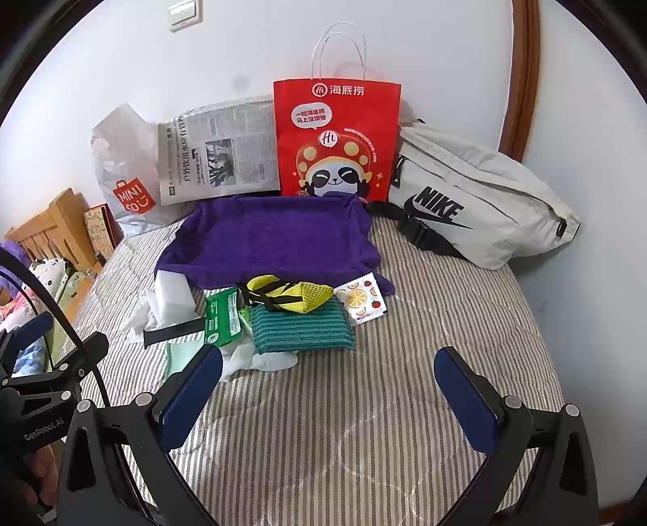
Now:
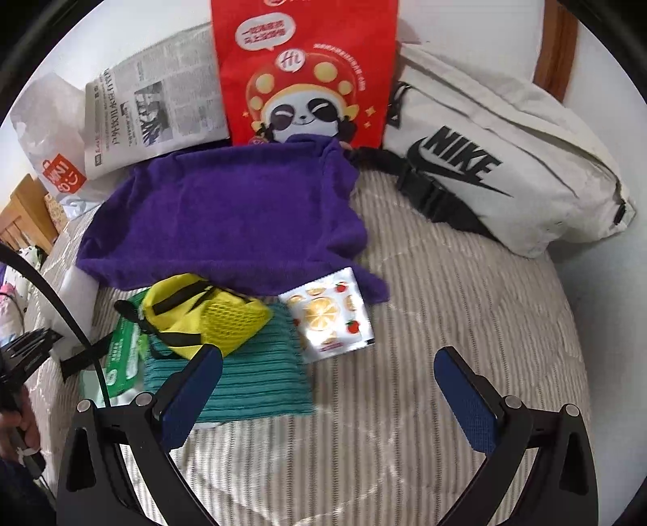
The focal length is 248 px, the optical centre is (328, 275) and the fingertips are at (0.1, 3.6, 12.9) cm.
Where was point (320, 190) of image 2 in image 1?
[347, 229]
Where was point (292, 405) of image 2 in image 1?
[347, 339]
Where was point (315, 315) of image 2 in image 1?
[353, 299]
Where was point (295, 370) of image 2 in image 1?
[346, 323]
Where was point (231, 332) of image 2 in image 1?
[316, 296]
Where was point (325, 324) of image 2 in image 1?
[359, 304]
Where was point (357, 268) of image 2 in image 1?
[376, 274]
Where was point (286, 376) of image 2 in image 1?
[342, 324]
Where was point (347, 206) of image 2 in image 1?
[367, 240]
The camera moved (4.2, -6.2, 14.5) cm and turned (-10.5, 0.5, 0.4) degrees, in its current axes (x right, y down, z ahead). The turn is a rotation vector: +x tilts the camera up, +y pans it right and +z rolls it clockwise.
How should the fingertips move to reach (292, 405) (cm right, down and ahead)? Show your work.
Match in image 1: (347, 339)
Lens distortion: too large to triangulate
Depth by eye ~ 14.5 cm
Right of the camera ~ -2.4 cm
Down from the camera ~ 8.5 cm
Offset = (right, down, depth) - fingertips = (-2.4, 8.5, 14.5) - (0.1, 3.6, 12.9) = (-2.5, 4.9, 1.6) cm
Between the fingers? no
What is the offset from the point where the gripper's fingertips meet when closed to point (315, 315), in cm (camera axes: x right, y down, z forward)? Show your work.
Match in image 1: (353, 299)
Lens distortion: small
With the camera's turn undone = (353, 299) rotated by (10.5, -0.5, -0.4) degrees = (351, 253)
Parallax in y = 253 - 315 = -62 px
Pixels from centre = 253 - 275 = -22 px
Depth = (focal length * move down - pixels from centre * move ahead) / parallax = (248 * (-6.2) - (-22) * 14.5) / (-62) = (-1537.6 - (-319)) / (-62) = -1218.6 / (-62) = 19.7 cm
Right of the camera = (x - centre x) * depth / focal length = (315 - 328) * 19.7 / 248 = -1.0 cm
Down from the camera = (y - centre y) * depth / focal length = (315 - 275) * 19.7 / 248 = 3.2 cm
Offset = (right, down, depth) - fingertips = (-1.0, 3.2, 19.7) - (0.1, 3.6, 12.9) = (-1.1, -0.4, 6.8) cm
Between the fingers? no
